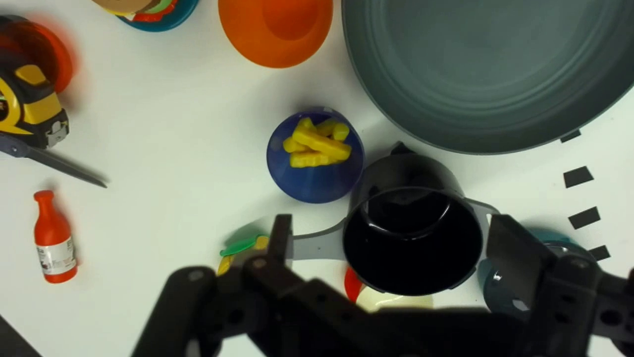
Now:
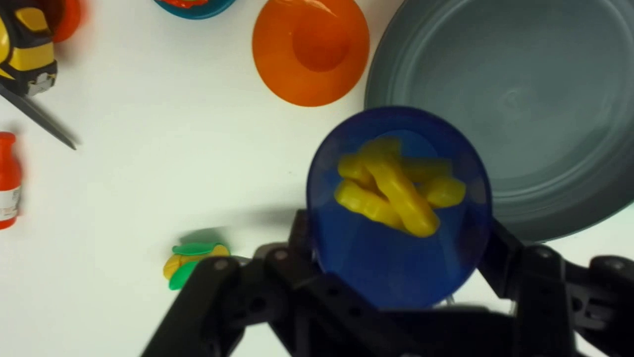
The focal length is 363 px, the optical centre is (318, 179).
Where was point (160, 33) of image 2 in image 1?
[145, 53]
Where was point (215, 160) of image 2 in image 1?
[231, 157]
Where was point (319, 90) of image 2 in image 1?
[301, 50]
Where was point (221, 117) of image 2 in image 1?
[223, 114]
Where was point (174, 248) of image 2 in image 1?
[221, 252]
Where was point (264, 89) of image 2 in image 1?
[253, 74]
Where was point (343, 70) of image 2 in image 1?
[319, 25]
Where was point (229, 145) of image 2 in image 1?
[239, 138]
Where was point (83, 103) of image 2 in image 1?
[99, 142]
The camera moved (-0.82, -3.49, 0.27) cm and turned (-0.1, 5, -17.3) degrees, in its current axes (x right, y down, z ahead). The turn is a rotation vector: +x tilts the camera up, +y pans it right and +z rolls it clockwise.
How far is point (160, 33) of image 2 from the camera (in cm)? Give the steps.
In image 1: (145, 53)
Lens distortion: small
Without the rotation = (145, 53) rotated by (0.1, -5, 17.3) degrees = (153, -6)
Disparity in y = -6 - 33 = -39 px
Pixels from centre = -6 - 179 = -185 px
Depth = (focal length × move down - pixels from centre × move ahead) / disparity = (363 × (-3.49) - (-185) × 0.27) / (-39) = (-1266.87 - (-49.95)) / (-39) = -1216.92 / (-39) = 31.2 cm
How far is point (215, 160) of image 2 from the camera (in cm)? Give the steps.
In image 1: (231, 157)
Lens distortion: small
Without the rotation = (231, 157) rotated by (0.1, -5, 17.3) degrees = (208, 126)
Disparity in y = 126 - 160 = -34 px
Pixels from centre = 126 - 179 = -53 px
Depth = (focal length × move down - pixels from centre × move ahead) / disparity = (363 × (-3.49) - (-53) × 0.27) / (-34) = (-1266.87 - (-14.31)) / (-34) = -1252.56 / (-34) = 36.8 cm
